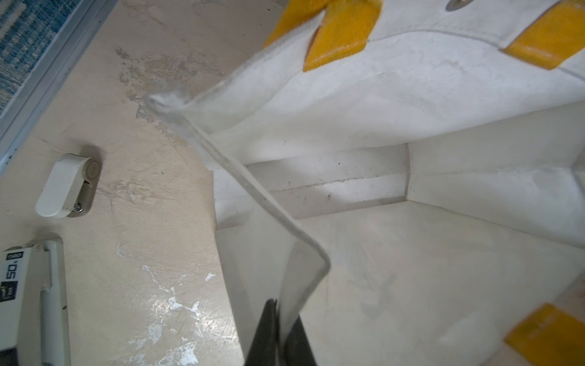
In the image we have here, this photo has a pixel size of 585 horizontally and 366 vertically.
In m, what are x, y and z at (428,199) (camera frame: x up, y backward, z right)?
(-0.030, -0.306, 0.215)

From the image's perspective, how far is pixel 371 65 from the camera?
0.112m

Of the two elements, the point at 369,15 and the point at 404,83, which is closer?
the point at 369,15

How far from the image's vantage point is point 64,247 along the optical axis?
0.232 meters

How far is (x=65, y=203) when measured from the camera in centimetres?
21.5

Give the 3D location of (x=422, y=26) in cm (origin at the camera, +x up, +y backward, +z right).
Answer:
(6.8, -9.7, 6.5)

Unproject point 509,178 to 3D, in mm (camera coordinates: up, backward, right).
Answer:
(0, -202, 222)

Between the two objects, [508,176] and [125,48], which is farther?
[125,48]

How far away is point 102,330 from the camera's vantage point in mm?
237

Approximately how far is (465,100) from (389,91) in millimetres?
62

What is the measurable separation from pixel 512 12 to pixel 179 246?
0.325m

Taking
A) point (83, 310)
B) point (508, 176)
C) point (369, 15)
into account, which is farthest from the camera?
point (83, 310)

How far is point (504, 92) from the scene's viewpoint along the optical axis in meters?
0.139

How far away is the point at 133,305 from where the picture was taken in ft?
0.804

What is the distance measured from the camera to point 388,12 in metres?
0.085

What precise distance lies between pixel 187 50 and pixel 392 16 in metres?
0.268

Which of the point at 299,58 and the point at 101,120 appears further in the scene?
the point at 101,120

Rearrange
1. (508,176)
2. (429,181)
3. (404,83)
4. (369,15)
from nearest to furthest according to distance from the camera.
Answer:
(369,15) → (404,83) → (508,176) → (429,181)

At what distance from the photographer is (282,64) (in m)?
0.088

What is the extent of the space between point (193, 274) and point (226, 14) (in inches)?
12.81

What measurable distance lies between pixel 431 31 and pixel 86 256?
1.202 feet

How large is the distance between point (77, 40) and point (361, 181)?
1.331 ft

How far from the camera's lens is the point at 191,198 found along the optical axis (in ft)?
0.867
